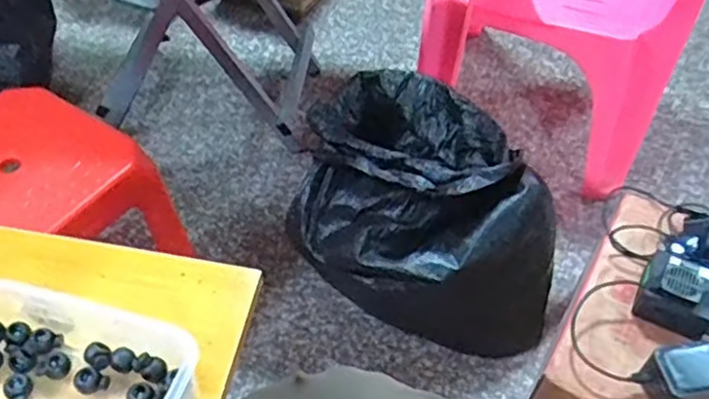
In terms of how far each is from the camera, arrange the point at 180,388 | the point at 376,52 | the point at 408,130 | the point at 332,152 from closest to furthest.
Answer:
the point at 180,388, the point at 332,152, the point at 408,130, the point at 376,52

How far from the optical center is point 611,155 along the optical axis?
1.303m

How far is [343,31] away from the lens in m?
1.538

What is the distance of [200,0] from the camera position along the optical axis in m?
1.615

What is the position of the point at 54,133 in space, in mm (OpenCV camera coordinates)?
(-390, -85, 903)

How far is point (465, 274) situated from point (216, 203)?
0.480m

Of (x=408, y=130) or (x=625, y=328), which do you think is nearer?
(x=625, y=328)

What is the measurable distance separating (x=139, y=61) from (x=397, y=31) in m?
0.593

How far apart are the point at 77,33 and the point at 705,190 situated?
4.292 ft

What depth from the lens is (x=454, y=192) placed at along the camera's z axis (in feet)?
2.911

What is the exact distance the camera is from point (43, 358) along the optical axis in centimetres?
41.9

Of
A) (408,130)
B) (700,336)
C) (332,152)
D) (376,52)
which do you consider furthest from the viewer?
(376,52)

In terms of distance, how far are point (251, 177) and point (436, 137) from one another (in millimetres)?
351

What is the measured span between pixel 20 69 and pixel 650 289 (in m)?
1.079

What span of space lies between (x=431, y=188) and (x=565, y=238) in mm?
381

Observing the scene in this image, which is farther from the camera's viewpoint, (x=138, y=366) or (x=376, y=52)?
(x=376, y=52)

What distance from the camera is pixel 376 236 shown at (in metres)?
0.930

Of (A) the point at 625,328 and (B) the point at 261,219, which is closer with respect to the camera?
(A) the point at 625,328

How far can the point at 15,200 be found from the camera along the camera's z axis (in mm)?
819

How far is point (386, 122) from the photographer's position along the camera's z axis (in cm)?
110.9

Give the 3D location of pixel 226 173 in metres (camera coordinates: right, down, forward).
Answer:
(-0.226, -0.046, 1.227)

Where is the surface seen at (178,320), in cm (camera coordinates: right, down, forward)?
(-11.5, 8.0, 45.7)

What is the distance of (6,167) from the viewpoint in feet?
2.820
